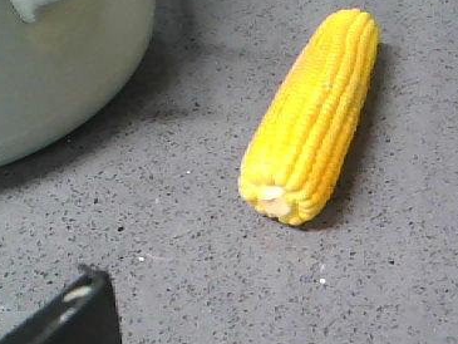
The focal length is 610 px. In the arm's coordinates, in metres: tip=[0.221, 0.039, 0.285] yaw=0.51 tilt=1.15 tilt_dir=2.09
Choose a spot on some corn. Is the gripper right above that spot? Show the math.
Corn: at (296, 151)
Spot straight below the gripper: below the image
Gap right in the image ≈ -0.011 m
Gap up in the image ≈ 0.155 m
Image right, in the arm's axes = (cos(yaw), sin(yaw)) = (cos(0.51), sin(0.51)) = (0.873, 0.488)
Image up, in the arm's axes = (-sin(yaw), cos(yaw)) = (-0.488, 0.873)
Move = gap right · image right + gap up · image up = -0.011 · (0.873, 0.488) + 0.155 · (-0.488, 0.873) = (-0.085, 0.130) m
Goal = tip + move = (0.221, 0.039) + (-0.085, 0.130) = (0.136, 0.169) m
Distance to move = √((-0.085)² + 0.130²) = 0.155 m
Lined up (within 0.02 m)? 0.155 ≥ 0.02, so no
